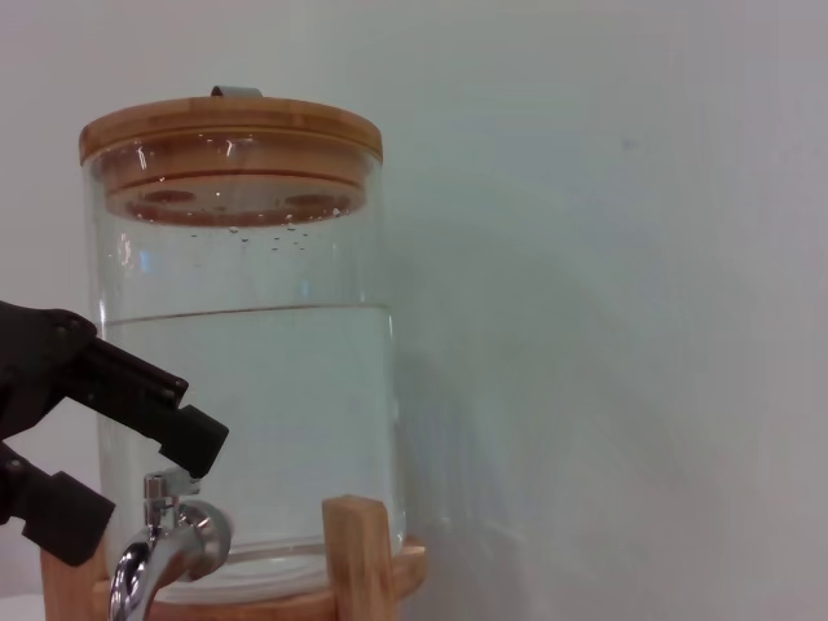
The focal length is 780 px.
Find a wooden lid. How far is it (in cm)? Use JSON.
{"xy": [230, 130], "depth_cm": 34.9}
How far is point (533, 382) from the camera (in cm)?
46.6
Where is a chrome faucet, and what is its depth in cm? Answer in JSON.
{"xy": [163, 547], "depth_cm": 31.6}
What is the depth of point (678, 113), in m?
0.421
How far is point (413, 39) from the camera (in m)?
0.512
